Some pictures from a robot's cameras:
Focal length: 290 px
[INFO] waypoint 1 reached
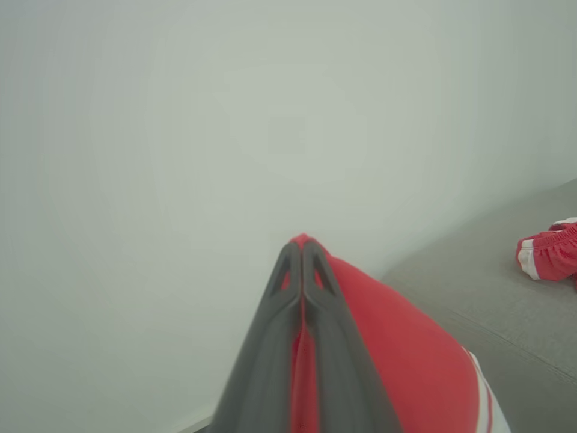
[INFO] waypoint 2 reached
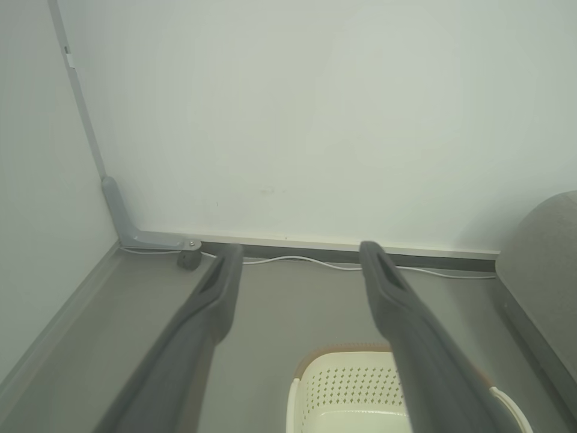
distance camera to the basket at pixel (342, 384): 0.484 m
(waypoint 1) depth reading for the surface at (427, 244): 0.851 m
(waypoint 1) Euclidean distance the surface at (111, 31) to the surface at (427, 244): 0.863 m
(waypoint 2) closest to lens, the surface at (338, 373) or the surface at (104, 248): the surface at (338, 373)
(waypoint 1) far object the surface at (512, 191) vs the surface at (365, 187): the surface at (512, 191)
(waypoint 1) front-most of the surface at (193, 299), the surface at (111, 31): the surface at (111, 31)
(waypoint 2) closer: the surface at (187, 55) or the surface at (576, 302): the surface at (576, 302)
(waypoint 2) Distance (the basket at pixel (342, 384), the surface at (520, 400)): 0.374 m
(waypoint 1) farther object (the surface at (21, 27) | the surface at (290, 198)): the surface at (290, 198)
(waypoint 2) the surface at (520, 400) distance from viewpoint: 0.517 m
